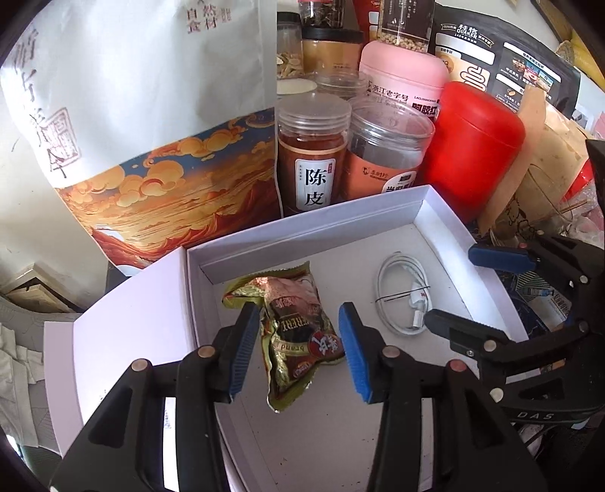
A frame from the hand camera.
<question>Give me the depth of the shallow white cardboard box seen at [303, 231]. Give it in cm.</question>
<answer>The shallow white cardboard box seen at [303, 231] sits about 18 cm away.</answer>
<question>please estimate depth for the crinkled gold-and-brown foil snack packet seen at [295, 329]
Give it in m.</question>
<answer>0.12 m from the camera.</answer>
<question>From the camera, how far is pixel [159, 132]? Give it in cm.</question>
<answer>Roughly 10 cm from the viewpoint.</answer>
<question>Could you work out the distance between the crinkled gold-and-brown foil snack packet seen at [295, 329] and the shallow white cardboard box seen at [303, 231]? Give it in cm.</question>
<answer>Estimated: 9 cm.</answer>
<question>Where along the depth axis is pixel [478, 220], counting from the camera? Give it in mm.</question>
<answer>236 mm, roughly.</answer>
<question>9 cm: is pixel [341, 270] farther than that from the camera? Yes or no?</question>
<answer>Yes</answer>
